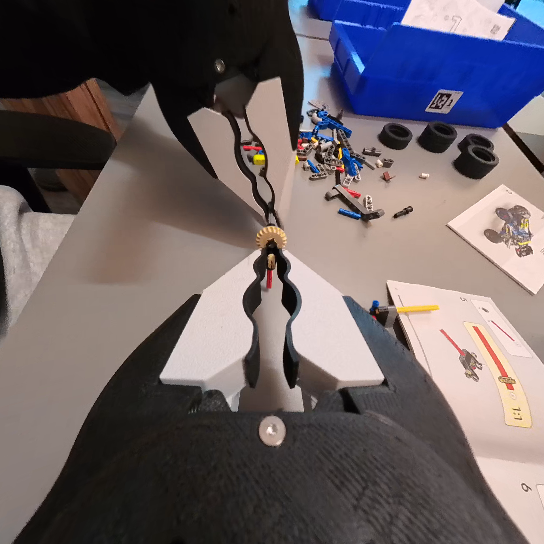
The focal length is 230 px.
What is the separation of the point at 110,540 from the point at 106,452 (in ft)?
0.054

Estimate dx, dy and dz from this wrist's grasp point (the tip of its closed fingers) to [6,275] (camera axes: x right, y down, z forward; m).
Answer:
(-0.257, 0.018, 0.068)

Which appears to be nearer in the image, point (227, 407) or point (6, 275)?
point (227, 407)

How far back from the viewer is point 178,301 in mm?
183

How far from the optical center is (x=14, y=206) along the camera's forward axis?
0.268 meters

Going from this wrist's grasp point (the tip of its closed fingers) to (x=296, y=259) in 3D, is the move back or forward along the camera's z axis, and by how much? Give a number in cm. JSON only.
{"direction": "back", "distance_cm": 3.4}

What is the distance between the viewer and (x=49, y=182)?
3.558 feet

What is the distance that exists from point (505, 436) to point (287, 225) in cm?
22.4

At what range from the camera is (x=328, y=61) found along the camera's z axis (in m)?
0.446

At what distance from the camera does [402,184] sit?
0.289 m

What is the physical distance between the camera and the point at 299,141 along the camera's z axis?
294mm

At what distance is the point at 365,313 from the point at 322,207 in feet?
0.619

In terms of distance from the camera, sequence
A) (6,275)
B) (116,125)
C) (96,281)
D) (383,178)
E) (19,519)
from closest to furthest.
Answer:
(19,519), (96,281), (6,275), (383,178), (116,125)

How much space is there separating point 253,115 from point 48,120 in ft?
1.150

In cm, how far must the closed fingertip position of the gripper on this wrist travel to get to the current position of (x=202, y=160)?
8.2

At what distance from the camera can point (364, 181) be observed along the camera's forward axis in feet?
0.927

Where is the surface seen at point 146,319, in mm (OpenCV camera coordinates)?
(-94, 36, 172)

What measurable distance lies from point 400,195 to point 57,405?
36.4 cm

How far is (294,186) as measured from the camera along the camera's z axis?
0.865ft

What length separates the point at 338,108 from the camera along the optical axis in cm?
36.2

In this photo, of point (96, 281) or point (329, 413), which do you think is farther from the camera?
point (96, 281)

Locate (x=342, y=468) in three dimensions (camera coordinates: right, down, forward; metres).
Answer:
(0.014, 0.038, 0.044)

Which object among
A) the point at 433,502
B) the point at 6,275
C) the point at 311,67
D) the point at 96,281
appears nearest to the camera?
the point at 433,502

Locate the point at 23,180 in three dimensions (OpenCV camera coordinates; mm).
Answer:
(-369, -135, 338)

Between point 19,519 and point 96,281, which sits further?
point 96,281

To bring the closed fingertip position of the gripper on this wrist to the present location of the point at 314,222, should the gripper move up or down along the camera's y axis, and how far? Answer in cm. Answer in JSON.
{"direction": "up", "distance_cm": 3.8}

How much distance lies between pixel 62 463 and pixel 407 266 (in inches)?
11.59
